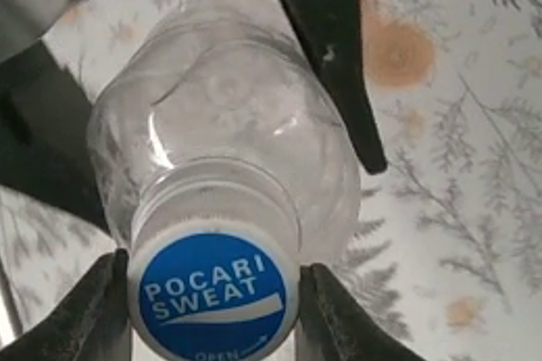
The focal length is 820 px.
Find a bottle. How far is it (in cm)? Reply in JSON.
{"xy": [226, 163], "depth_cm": 15.5}
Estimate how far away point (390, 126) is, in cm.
46.3
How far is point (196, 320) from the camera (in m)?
0.110
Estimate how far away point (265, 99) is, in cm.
17.5
